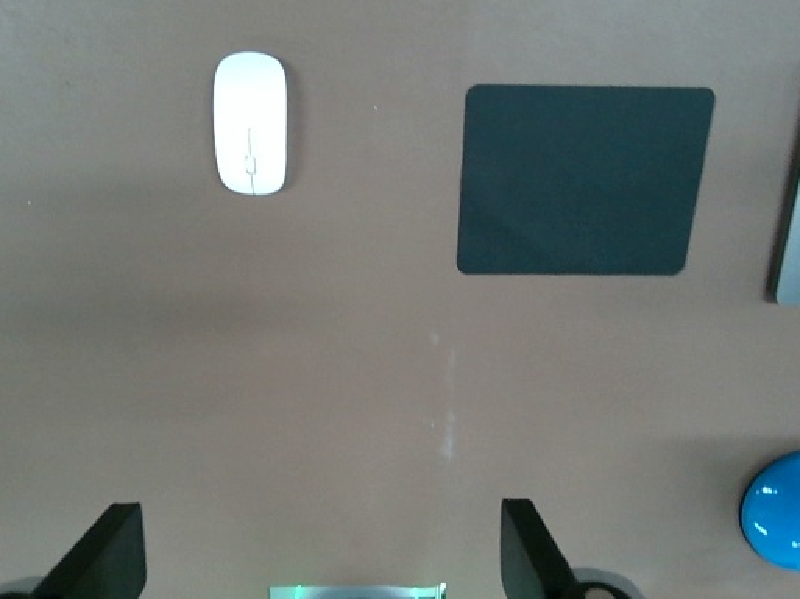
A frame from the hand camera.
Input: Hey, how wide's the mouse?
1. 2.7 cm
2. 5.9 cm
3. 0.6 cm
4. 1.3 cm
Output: 2. 5.9 cm
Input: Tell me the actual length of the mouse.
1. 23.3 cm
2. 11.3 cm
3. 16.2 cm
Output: 2. 11.3 cm
